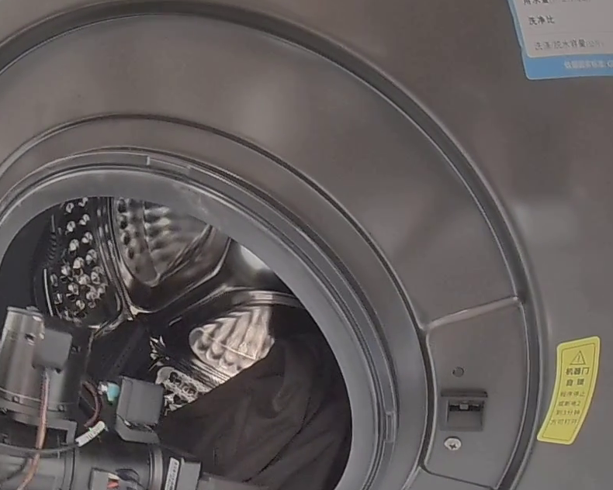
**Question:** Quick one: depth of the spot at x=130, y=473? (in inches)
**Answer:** 7.6 in.

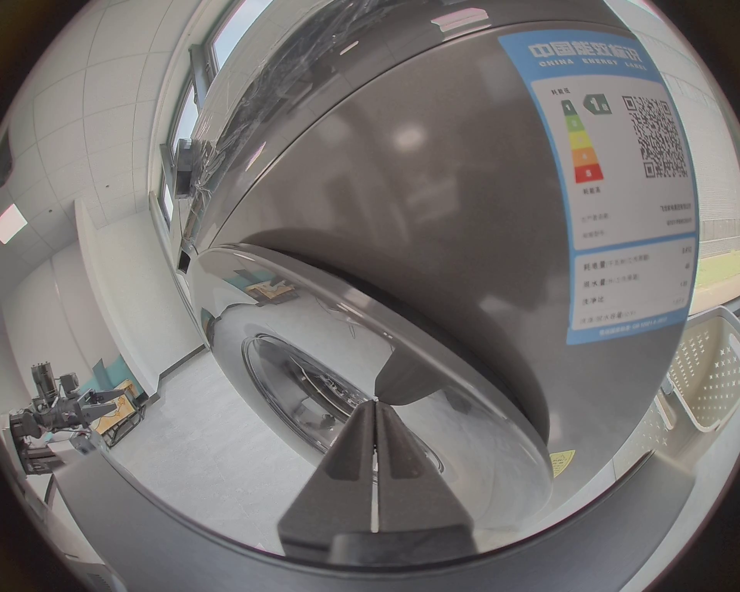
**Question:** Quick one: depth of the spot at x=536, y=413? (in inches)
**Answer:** 2.8 in.

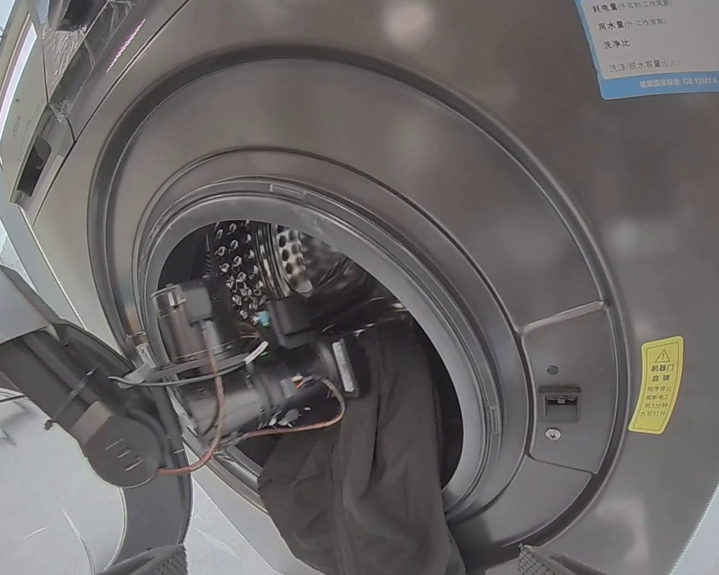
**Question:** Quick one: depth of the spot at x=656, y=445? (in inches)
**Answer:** 5.3 in.

